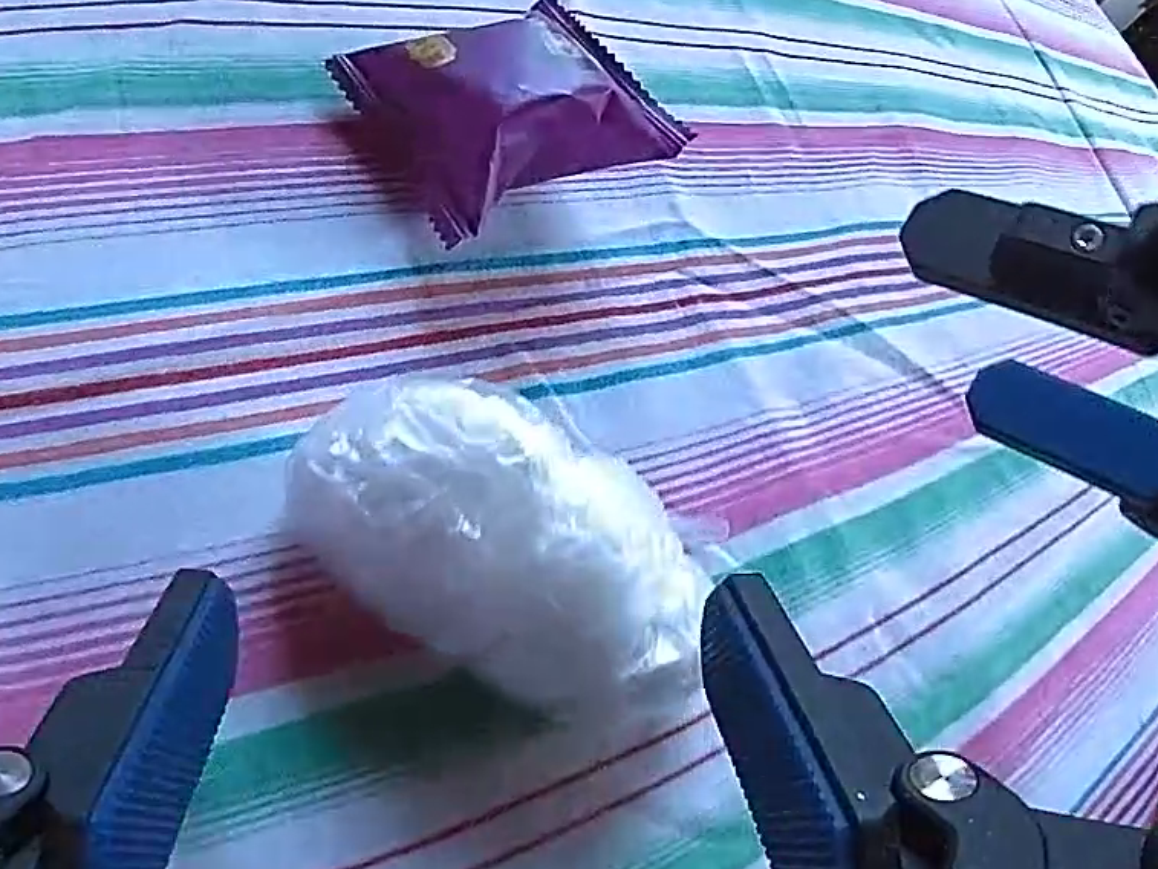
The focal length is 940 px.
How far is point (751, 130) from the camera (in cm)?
26.7
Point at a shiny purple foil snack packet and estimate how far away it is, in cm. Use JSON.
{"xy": [508, 112], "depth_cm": 18.1}
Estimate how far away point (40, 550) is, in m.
0.134
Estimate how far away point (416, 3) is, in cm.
23.1
